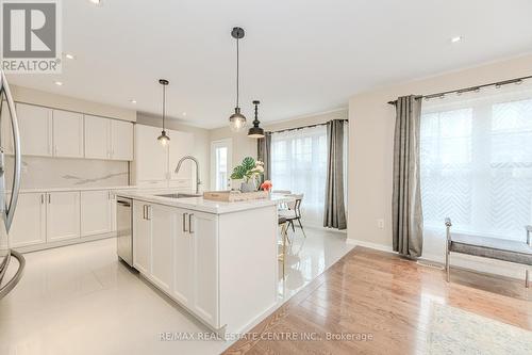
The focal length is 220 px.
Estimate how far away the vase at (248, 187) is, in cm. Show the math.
Edges: (240, 187), (255, 187)
Real size ≈ 14.2 cm
Size in the image = 255 - 240 = 15 px
Depth = focal length · real size / size in the image = 220 · 14.2 / 15 = 208.3 cm
